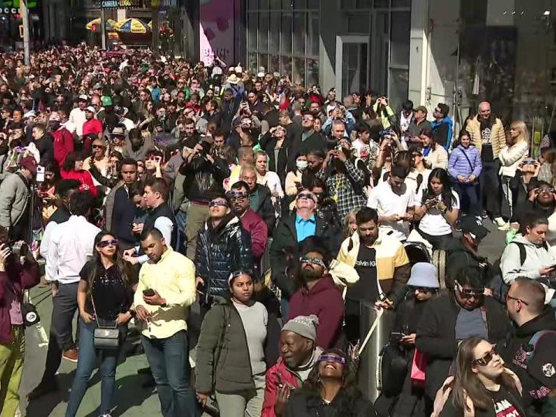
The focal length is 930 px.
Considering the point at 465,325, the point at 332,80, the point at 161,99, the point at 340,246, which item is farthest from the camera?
the point at 332,80

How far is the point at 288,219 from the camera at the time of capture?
8.56 meters

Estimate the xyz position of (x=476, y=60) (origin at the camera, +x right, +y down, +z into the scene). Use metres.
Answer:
(3.79, -2.82, 17.99)

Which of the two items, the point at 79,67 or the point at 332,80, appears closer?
the point at 332,80

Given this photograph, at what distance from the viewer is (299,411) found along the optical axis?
4.98 meters

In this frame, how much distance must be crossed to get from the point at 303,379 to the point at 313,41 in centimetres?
2438

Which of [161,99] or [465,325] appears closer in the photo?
[465,325]

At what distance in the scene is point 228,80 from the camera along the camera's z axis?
2576 centimetres

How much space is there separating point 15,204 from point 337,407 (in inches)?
268

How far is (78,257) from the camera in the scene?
26.4 ft

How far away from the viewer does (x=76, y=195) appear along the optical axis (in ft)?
27.0

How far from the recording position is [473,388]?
4.92 metres

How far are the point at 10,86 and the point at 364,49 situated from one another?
33.2ft

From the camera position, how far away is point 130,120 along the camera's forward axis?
17.6m

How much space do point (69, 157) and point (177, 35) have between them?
43.8 meters

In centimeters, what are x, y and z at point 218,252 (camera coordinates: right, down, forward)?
(-48, 36, 765)

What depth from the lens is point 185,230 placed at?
406 inches

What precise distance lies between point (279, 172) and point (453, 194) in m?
4.73

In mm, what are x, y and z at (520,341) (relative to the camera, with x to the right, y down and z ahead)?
(1489, 820, 5812)

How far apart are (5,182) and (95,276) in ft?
13.1

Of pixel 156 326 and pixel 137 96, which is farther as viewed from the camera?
pixel 137 96

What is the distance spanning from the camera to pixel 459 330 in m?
5.97

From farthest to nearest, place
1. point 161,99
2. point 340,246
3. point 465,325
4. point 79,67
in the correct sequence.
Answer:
point 79,67
point 161,99
point 340,246
point 465,325
